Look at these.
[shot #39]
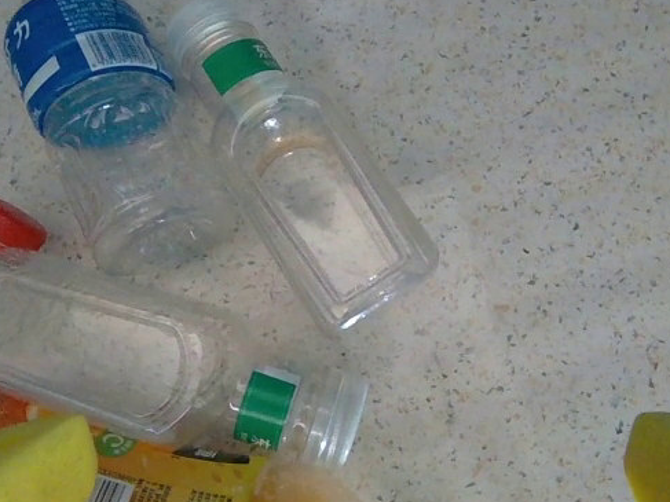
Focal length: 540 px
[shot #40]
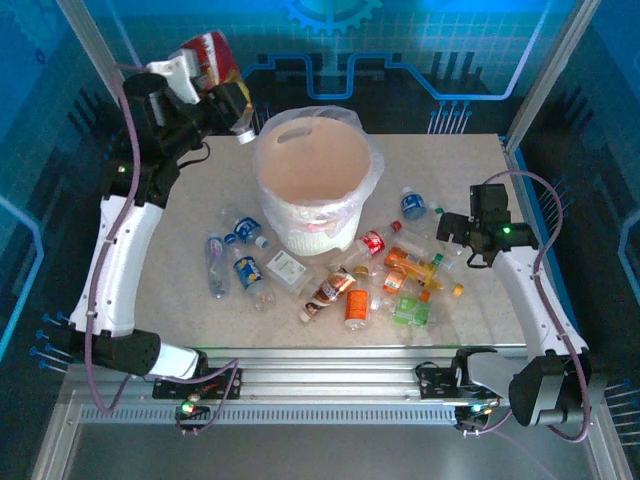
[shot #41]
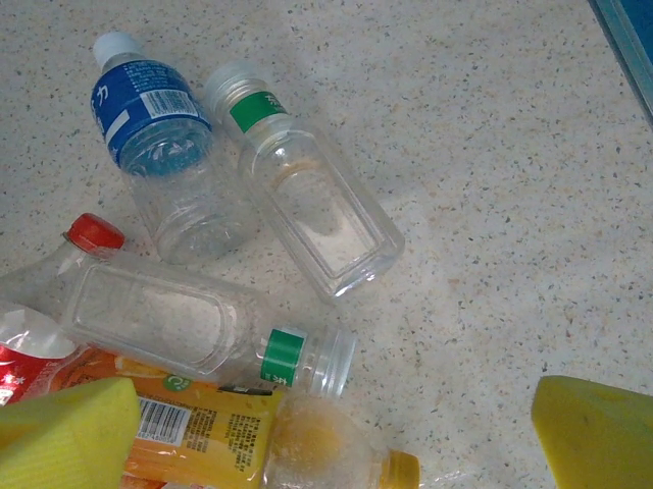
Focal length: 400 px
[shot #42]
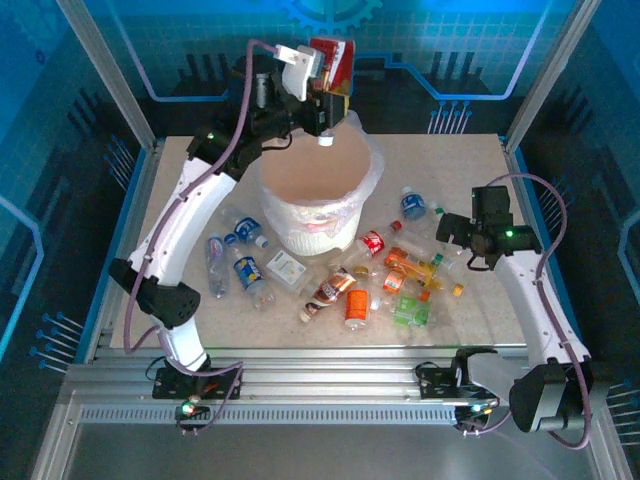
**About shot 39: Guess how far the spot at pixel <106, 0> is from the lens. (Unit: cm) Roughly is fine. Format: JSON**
{"value_cm": 24}

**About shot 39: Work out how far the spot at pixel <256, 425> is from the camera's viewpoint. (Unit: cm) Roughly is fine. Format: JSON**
{"value_cm": 22}

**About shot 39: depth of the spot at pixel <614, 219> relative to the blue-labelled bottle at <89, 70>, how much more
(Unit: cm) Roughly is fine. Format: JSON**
{"value_cm": 4}

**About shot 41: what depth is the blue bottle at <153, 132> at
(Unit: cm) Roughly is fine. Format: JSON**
{"value_cm": 23}

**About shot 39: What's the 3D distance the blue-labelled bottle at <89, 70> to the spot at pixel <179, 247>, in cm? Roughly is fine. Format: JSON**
{"value_cm": 8}

